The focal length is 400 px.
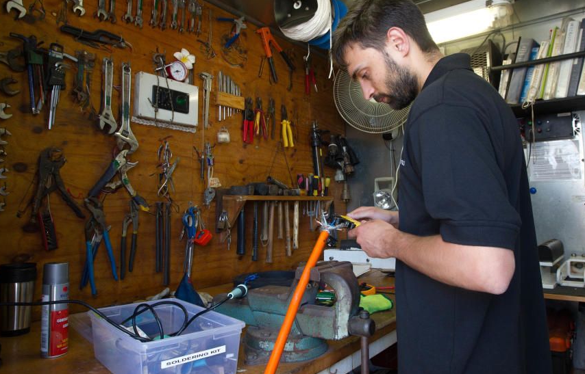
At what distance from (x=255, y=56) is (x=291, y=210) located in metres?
1.01

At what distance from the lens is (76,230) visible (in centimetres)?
162

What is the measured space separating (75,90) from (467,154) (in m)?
1.50

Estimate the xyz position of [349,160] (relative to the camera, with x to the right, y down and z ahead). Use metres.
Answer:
(0.45, -0.21, 3.06)

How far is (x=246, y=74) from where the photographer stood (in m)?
2.39

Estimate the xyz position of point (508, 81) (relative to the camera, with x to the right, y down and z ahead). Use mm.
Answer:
(1372, -669, 2434)

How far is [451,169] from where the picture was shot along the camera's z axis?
0.73 meters

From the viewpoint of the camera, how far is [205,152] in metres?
2.11

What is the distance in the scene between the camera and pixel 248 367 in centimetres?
108

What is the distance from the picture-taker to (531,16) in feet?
8.29

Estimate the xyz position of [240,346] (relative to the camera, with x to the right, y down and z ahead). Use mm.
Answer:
(-159, 490, 1242)

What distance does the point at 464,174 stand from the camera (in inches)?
28.2

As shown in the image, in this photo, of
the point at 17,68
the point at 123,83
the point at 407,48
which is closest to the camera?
the point at 407,48

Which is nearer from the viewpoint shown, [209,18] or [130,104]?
[130,104]

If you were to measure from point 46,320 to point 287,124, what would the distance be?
1761 mm

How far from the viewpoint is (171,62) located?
1967 millimetres

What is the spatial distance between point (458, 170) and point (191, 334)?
70 cm

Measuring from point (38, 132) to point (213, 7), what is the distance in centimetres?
117

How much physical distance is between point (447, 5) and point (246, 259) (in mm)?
1943

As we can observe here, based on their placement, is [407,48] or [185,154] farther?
[185,154]

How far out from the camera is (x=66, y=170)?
160cm

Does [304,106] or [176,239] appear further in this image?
[304,106]

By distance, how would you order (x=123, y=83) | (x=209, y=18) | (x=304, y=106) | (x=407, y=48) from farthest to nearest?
(x=304, y=106)
(x=209, y=18)
(x=123, y=83)
(x=407, y=48)
